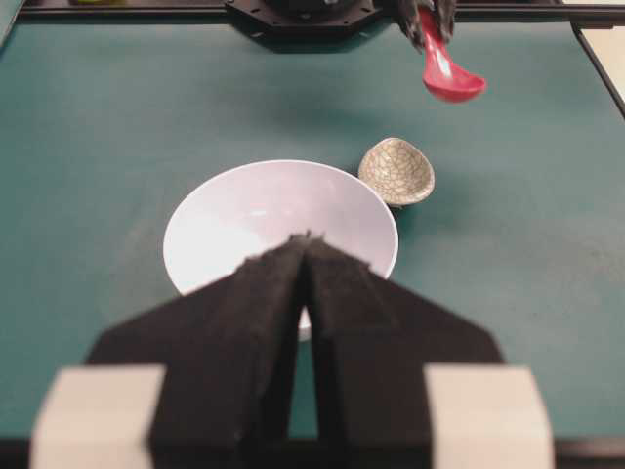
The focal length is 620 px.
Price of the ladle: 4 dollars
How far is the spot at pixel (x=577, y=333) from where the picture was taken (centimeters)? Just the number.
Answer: 42.1
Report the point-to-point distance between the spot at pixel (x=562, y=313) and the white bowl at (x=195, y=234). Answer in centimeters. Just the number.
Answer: 26.4
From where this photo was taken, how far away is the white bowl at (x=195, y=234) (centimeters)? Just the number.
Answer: 44.8
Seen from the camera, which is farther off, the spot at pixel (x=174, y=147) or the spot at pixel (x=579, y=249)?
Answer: spot at pixel (x=174, y=147)
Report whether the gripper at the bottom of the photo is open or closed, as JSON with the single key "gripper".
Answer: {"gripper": "closed"}
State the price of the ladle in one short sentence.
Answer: The ladle costs 4 dollars.
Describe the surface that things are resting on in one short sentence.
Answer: They are resting on a flat, dark green tabletop.
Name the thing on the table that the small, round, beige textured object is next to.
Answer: The white bowl
